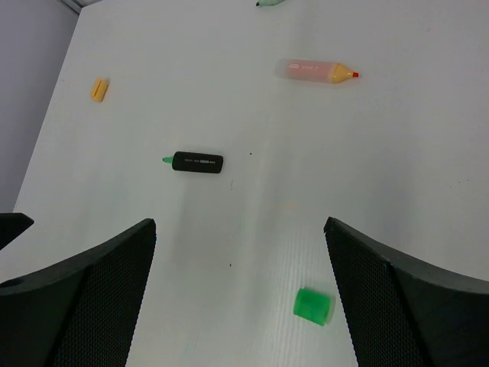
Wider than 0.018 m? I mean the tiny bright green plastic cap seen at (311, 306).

yes

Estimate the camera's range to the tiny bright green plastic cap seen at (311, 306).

roughly 0.285 m

